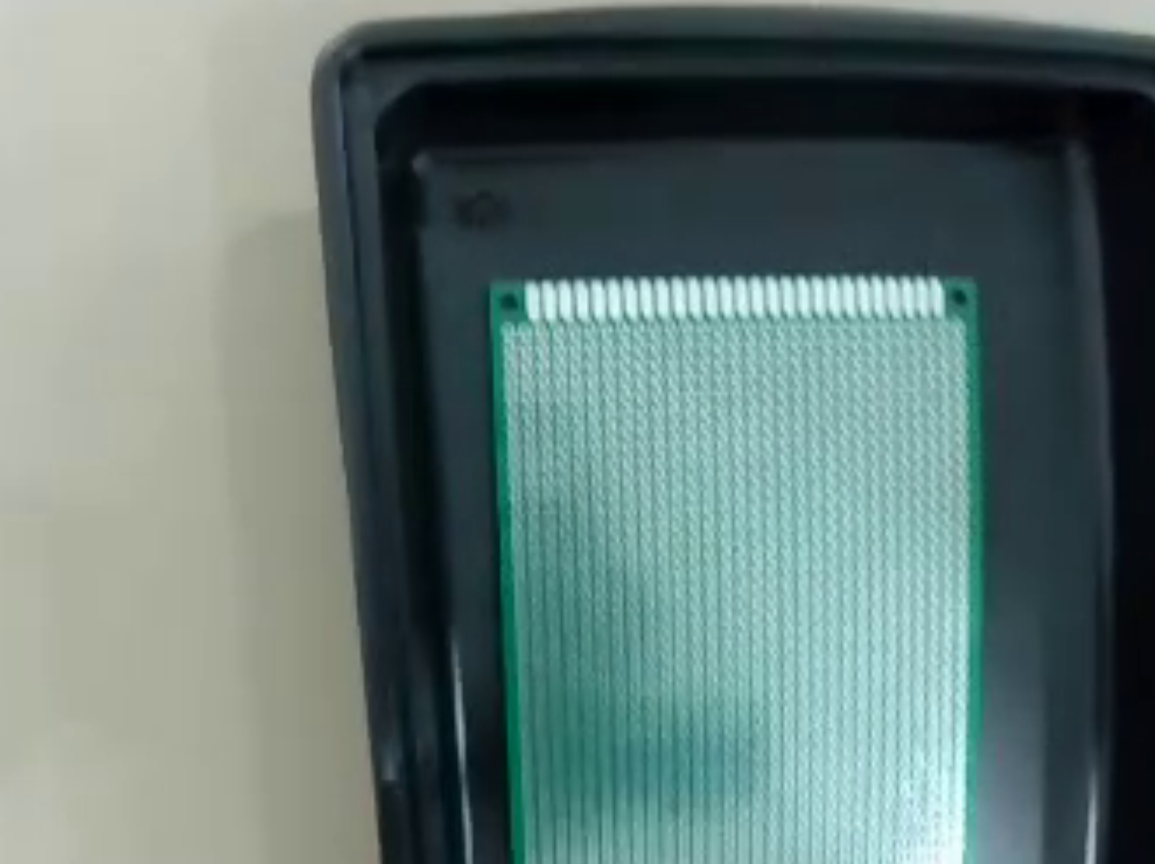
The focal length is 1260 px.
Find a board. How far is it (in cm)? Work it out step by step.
Pixel: (736, 641)
Opposite edges: (502, 649), (978, 635)
Apparent size = sqrt((978 - 502)^2 + (649 - 635)^2) = 476 px
Actual size: about 8.0 cm
Depth = focal length * actual size / apparent size = 1260 * 8.0 / 476 = 21.2 cm
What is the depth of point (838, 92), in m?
0.170
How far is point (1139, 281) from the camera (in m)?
0.183
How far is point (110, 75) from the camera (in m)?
0.184
